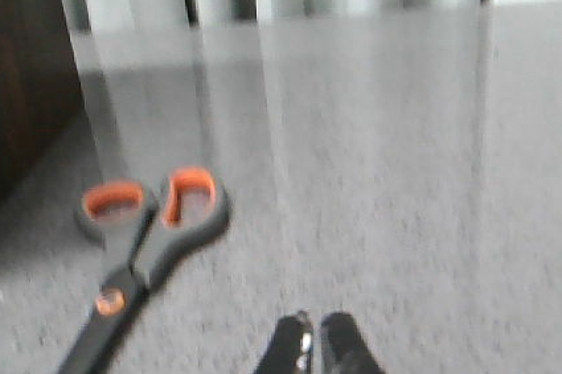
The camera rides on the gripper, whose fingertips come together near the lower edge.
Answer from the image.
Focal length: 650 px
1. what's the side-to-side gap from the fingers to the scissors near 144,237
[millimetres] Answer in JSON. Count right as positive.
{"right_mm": -80}
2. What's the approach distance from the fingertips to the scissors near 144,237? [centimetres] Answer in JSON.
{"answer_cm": 18.5}
